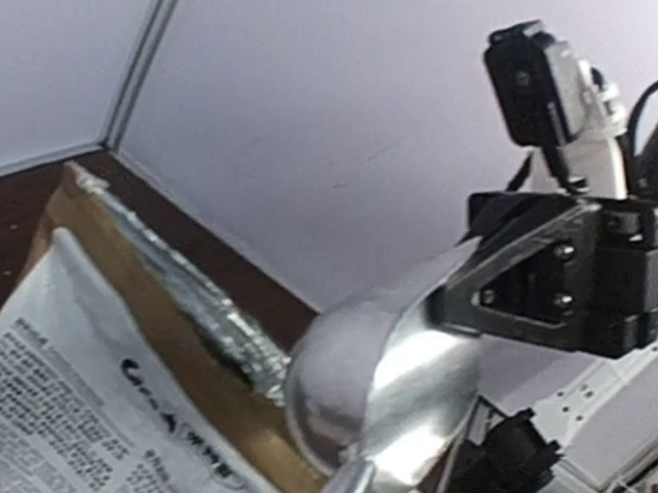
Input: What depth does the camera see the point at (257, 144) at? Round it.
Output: Approximately 86 centimetres.
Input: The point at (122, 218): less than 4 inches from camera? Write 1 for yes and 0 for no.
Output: 0
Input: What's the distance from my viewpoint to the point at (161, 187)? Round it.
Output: 89 centimetres from the camera.
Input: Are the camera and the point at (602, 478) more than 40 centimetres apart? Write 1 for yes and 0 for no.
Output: 1
